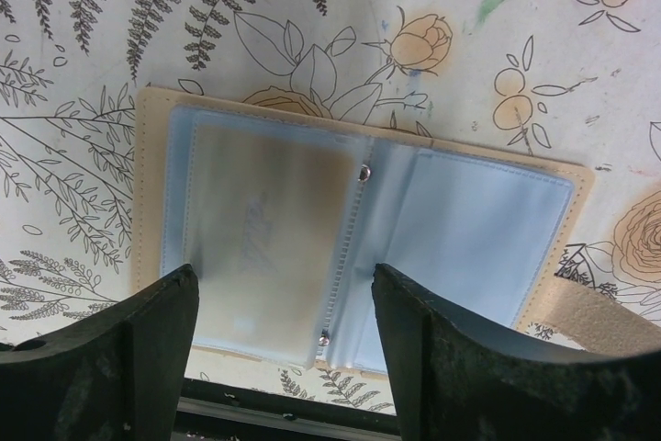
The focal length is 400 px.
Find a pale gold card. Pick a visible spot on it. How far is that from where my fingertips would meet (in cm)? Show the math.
Where the fingertips would meet: pixel (285, 274), depth ≈ 14.9 cm
Pale gold card: pixel (268, 187), depth ≈ 14.3 cm
Forward = object depth - fingertip depth = 14.3 - 14.9 = -0.6 cm
Right of the fingertips ≈ -0.6 cm
Down from the fingertips ≈ -3.2 cm
Straight-line distance = √(forward² + right² + down²) = √((-0.6)² + (-0.6)² + (-3.2)²) = 3.3 cm
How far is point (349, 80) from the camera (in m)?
0.132
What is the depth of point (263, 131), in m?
0.136
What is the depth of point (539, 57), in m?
0.126
